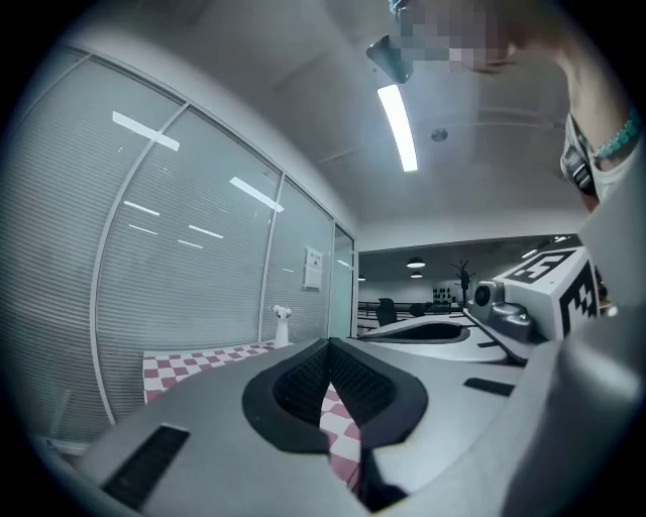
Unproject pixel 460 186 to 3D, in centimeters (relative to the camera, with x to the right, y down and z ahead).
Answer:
(244.4, -135.9, 205.5)

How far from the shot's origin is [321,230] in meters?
1.982

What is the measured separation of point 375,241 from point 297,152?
2129mm

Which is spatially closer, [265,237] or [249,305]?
[249,305]

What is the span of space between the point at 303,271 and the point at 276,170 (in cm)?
108.6

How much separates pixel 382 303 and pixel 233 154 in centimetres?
267.9

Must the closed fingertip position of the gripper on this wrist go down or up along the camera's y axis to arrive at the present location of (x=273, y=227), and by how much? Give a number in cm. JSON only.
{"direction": "up", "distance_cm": 35.2}

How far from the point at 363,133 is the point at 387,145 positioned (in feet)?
1.239

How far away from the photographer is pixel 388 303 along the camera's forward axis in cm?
238.2

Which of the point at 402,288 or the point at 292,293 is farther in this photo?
the point at 402,288

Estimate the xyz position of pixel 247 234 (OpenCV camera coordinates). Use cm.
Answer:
(-59.9, -20.4, 109.0)

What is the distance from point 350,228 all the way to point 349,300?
1.347 m

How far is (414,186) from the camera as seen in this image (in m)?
2.383

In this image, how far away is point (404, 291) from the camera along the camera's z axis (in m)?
5.002

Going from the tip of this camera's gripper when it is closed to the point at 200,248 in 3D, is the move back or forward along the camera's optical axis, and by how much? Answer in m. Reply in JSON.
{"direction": "forward", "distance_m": 0.680}

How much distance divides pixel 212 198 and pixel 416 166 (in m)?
2.221

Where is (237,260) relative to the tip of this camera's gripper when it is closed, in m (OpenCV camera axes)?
(-0.642, -0.062, 0.900)

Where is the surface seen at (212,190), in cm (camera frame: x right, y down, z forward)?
(-77.6, -48.7, 84.9)

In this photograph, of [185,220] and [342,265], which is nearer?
[185,220]

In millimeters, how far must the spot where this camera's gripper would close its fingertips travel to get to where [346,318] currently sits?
2637

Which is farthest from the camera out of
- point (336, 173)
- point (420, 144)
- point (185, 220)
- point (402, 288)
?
point (402, 288)

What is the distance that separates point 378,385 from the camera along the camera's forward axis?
0.060 m

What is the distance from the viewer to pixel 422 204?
2.687 meters

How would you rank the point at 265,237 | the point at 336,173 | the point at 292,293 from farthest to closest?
the point at 336,173, the point at 292,293, the point at 265,237

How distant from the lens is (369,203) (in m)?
3.068

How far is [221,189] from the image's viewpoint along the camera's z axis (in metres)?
0.906

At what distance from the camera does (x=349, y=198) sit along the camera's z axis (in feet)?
9.590
